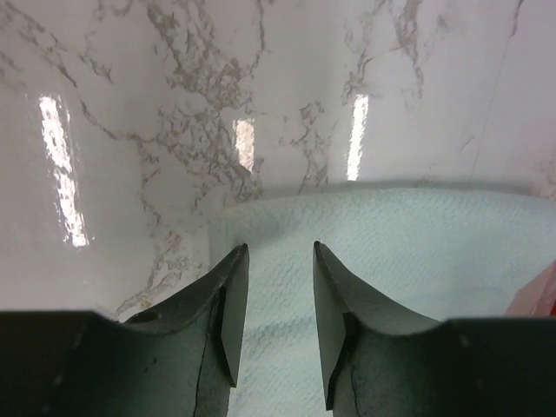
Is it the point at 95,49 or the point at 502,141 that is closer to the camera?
the point at 95,49

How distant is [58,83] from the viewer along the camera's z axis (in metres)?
0.119

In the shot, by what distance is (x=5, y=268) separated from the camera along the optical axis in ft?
0.442

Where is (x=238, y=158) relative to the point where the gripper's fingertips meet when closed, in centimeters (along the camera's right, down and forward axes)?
(-1.9, -4.2, 0.5)

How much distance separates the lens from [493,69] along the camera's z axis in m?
0.191

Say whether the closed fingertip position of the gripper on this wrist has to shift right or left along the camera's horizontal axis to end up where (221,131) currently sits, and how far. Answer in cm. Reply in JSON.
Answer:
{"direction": "left", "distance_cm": 2.5}

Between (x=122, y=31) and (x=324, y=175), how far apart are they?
4.19 inches

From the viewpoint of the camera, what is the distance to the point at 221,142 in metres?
0.149

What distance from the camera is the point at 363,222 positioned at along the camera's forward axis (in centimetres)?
18.7

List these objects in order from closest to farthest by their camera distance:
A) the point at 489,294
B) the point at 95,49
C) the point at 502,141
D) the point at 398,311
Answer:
the point at 398,311
the point at 95,49
the point at 502,141
the point at 489,294

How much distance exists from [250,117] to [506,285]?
24.3 centimetres

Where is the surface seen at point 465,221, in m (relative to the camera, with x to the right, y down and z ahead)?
(0.115, 0.007, 0.214)

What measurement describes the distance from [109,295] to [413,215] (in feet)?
0.545

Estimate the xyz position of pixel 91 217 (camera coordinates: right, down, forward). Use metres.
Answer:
(-0.079, 0.003, 0.140)

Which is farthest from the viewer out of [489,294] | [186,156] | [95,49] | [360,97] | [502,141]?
[489,294]

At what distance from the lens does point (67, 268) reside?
144 mm

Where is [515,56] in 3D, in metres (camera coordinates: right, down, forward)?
(0.134, -0.089, 0.194)

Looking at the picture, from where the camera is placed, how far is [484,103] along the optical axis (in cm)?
19.9

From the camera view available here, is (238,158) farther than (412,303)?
No

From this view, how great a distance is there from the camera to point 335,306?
0.282 ft

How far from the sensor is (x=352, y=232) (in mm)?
188

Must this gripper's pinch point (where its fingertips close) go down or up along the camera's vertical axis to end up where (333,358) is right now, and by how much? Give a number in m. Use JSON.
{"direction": "down", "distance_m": 0.021}

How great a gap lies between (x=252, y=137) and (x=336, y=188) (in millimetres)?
55

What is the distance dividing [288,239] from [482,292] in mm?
178

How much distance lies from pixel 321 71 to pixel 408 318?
0.118 metres

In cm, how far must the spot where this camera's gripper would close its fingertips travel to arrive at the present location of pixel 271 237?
2.2

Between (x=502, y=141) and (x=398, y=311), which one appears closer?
(x=398, y=311)
